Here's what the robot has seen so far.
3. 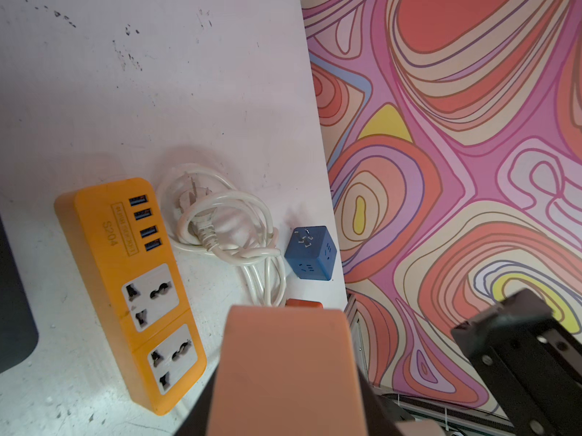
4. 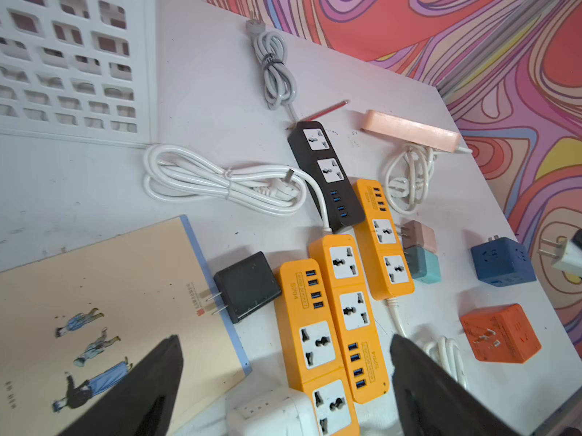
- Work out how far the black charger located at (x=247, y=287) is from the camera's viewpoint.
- 236 mm
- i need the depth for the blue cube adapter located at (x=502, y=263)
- 418 mm
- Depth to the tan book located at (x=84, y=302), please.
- 194 mm
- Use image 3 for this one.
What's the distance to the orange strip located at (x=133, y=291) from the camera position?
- 165 mm
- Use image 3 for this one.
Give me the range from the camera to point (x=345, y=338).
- 67 mm
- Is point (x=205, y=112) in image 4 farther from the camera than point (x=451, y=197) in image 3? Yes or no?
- No
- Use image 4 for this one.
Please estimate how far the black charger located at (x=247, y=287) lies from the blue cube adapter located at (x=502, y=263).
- 434 mm
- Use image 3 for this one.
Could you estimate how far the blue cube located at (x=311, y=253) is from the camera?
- 379 mm
